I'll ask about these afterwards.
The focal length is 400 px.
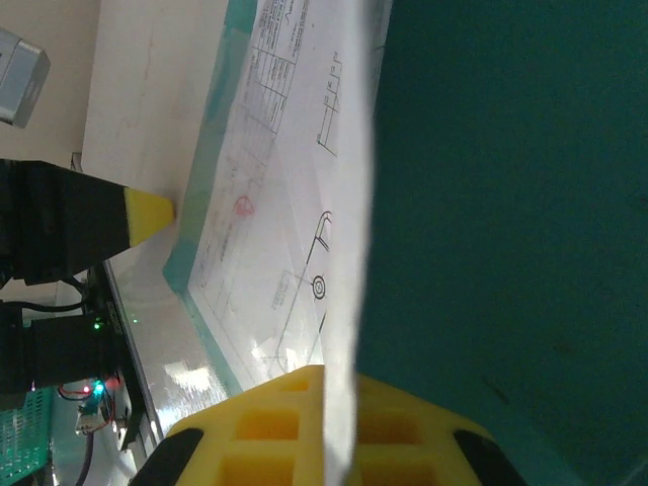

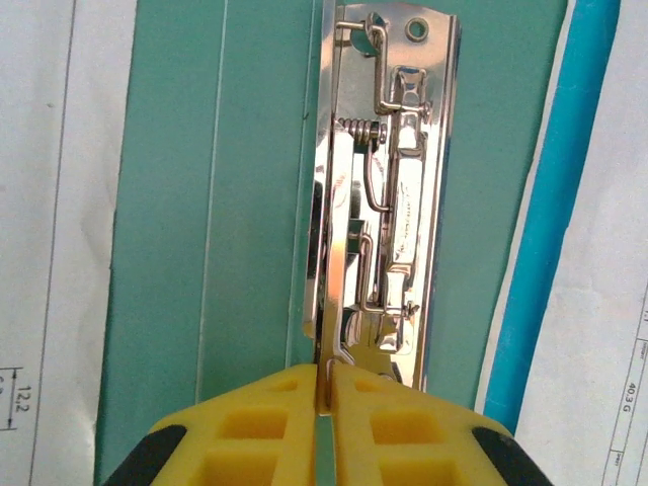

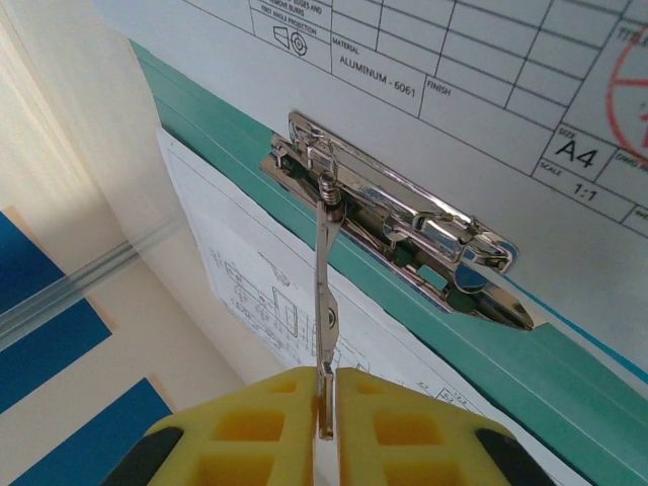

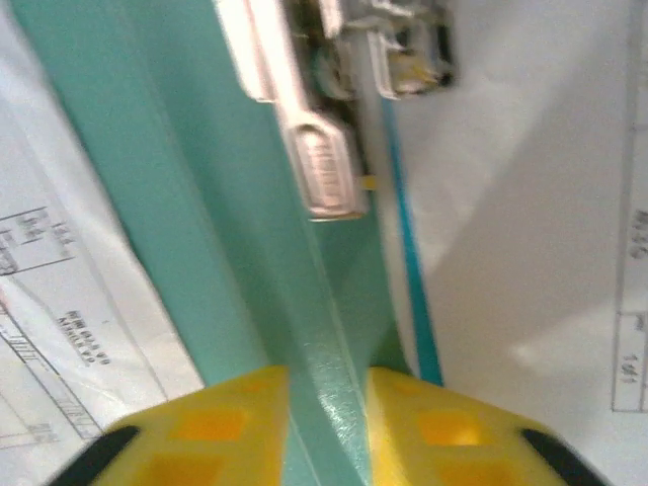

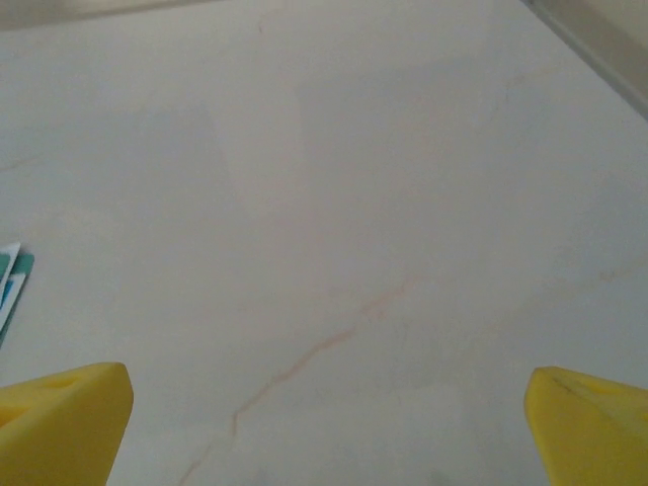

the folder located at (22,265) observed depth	8.7 inches
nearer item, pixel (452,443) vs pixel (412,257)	pixel (452,443)
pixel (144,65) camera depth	13.6 inches
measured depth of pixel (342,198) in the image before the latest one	2.7 inches
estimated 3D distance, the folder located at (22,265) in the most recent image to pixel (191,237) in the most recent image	3.8 inches
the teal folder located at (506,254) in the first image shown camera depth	3.8 inches
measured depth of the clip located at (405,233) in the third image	4.4 inches
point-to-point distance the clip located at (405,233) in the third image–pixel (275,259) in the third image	4.2 inches
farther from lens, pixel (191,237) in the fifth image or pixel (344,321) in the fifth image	pixel (191,237) in the fifth image
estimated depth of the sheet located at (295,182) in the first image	6.4 inches
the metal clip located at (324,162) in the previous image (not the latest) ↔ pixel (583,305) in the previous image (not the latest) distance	2.1 inches
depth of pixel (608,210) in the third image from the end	2.7 inches
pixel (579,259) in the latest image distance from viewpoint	7.8 inches
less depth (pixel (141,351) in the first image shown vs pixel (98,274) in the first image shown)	pixel (141,351) in the first image shown
